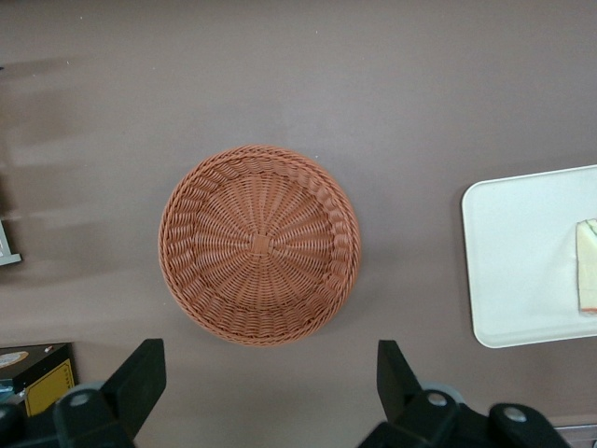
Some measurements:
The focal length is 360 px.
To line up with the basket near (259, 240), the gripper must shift left.
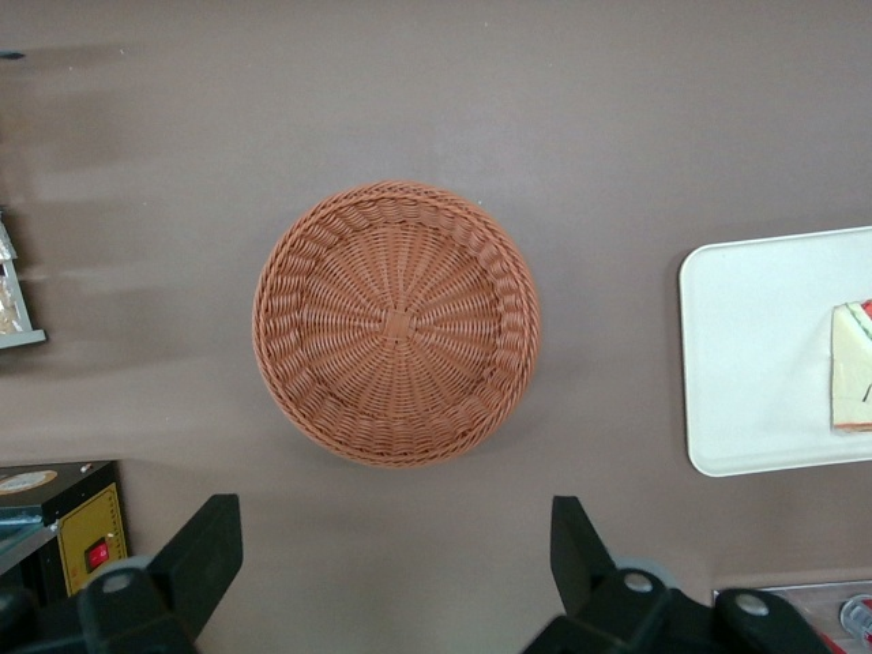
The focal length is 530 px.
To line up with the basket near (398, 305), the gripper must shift left.
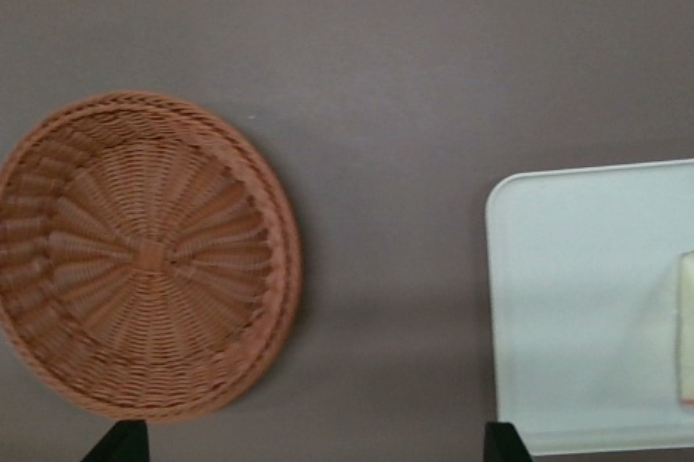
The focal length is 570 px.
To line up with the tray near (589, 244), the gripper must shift right.
